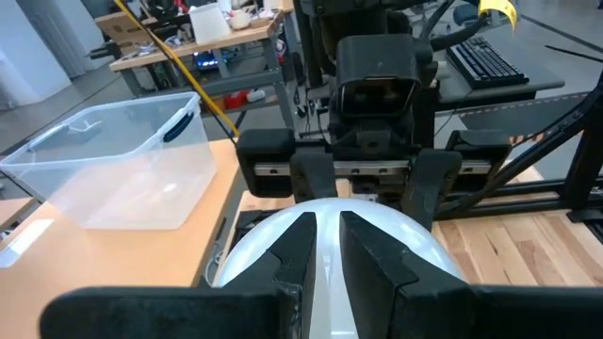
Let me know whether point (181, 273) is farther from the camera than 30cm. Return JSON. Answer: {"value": true}
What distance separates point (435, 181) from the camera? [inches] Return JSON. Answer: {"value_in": 8.5}
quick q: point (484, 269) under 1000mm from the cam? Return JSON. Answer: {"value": true}
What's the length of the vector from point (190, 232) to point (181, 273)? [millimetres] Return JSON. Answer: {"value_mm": 120}
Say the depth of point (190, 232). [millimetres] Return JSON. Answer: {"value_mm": 755}
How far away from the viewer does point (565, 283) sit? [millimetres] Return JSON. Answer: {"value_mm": 530}
